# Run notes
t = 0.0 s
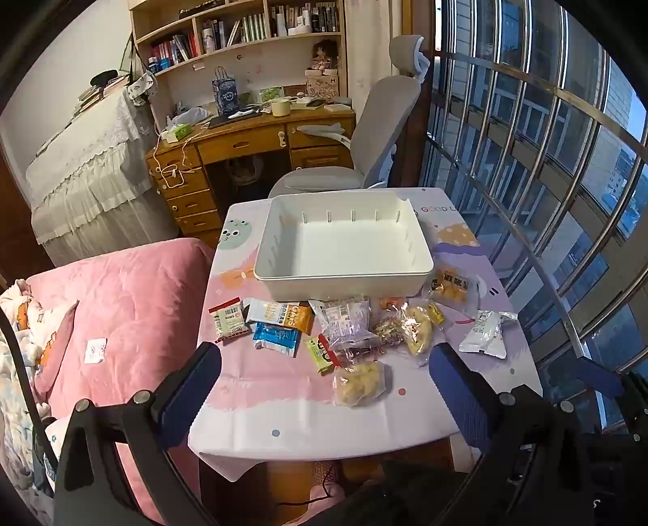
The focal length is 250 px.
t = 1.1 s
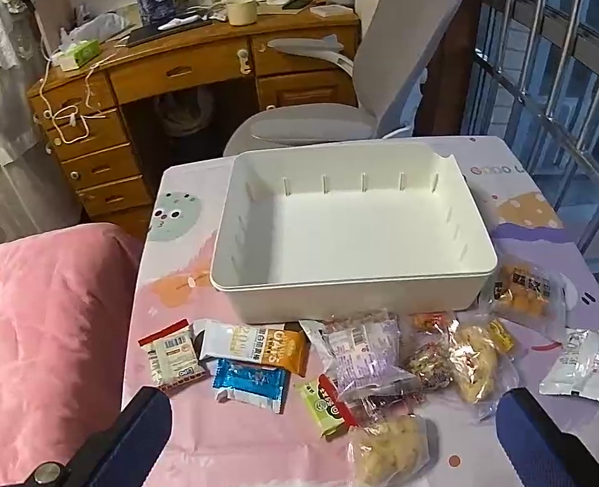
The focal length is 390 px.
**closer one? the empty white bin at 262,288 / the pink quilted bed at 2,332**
the empty white bin

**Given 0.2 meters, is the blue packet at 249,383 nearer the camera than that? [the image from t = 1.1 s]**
no

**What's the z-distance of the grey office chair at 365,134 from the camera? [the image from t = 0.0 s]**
0.874 meters

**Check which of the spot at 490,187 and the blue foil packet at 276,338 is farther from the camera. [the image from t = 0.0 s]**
the spot at 490,187

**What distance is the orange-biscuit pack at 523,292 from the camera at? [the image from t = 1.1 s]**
0.407 meters

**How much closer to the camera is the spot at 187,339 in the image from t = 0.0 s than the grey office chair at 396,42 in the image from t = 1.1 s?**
0.106 meters

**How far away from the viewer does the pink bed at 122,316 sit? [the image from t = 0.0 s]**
0.625 meters

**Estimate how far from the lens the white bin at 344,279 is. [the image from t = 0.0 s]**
0.412 meters

